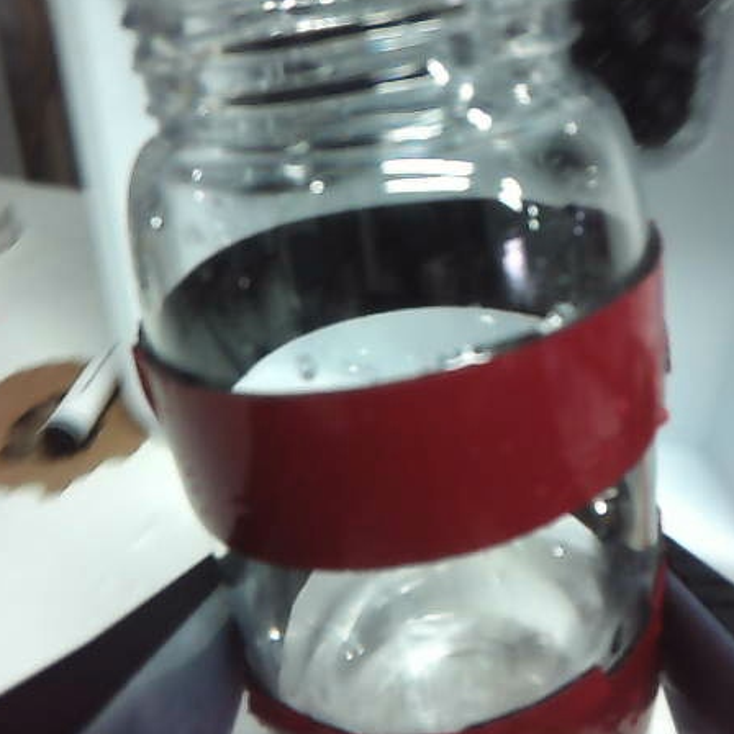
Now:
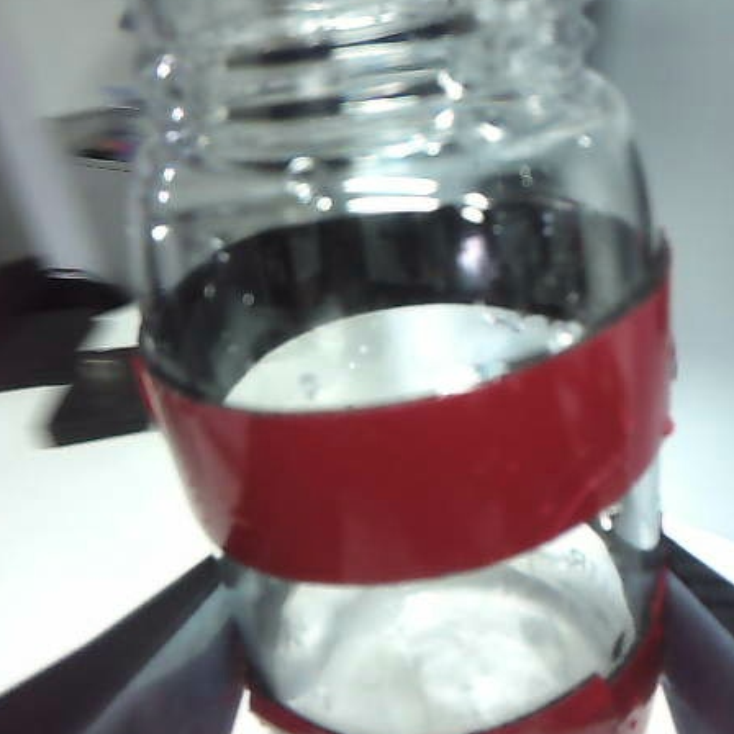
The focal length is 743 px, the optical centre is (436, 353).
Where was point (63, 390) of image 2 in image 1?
out of view
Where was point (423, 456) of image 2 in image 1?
moved
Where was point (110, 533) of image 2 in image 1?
out of view
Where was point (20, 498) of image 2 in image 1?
out of view
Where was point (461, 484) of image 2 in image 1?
moved
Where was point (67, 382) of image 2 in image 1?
out of view
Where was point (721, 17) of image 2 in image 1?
out of view
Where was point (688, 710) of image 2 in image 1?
on the gripper
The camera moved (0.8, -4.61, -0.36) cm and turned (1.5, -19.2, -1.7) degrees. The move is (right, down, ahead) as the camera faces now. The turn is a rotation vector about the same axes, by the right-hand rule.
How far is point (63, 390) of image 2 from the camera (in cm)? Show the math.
In image 1: out of view, so can't triangulate
Depth ≈ 50.3 cm
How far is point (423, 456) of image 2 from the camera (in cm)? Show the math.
In image 1: it moved, so can't triangulate
Depth ≈ 6.5 cm
